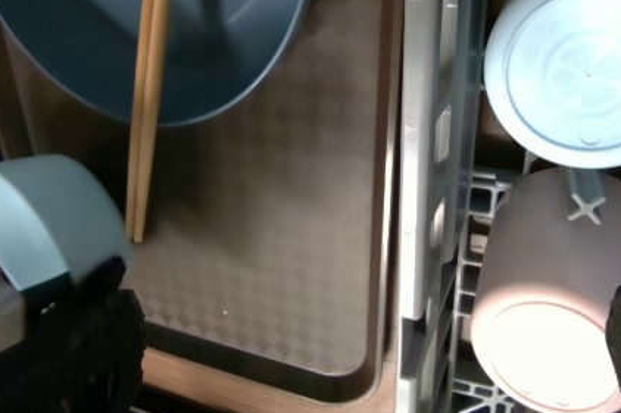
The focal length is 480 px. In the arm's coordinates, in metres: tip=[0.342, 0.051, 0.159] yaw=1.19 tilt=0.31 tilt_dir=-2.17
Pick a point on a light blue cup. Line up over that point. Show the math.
Light blue cup: at (47, 216)
Where the gripper would land: (431, 184)
Gap right in the image: about -0.217 m
Gap up in the image: about -0.062 m
Image right, in the arm's axes = (cos(yaw), sin(yaw)) = (cos(1.19), sin(1.19)) = (0.372, 0.928)
Image up, in the arm's axes = (-sin(yaw), cos(yaw)) = (-0.928, 0.372)
Move = gap right * image right + gap up * image up = -0.217 * (0.372, 0.928) + (-0.062) * (-0.928, 0.372) = (-0.023, -0.224) m
Target = tip + move = (0.342, 0.051) + (-0.023, -0.224) = (0.319, -0.173) m
Length of the move = sqrt((-0.023)^2 + (-0.224)^2) = 0.225 m
Lined up already (within 0.02 m)? 0.225 >= 0.02, so no
